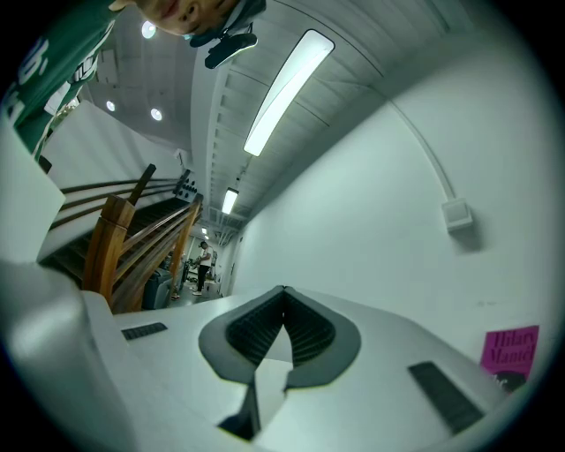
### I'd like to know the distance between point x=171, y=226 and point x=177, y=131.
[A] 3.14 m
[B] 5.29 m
A

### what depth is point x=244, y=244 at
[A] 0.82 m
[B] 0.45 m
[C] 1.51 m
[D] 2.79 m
D

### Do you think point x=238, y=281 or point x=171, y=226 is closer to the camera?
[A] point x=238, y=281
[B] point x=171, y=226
B

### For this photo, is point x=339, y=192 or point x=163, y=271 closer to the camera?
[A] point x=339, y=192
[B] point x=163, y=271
A

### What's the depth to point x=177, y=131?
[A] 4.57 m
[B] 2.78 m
B

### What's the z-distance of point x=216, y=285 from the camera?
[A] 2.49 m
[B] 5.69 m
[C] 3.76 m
C

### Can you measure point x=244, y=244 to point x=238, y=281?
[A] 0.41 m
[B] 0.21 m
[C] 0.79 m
C

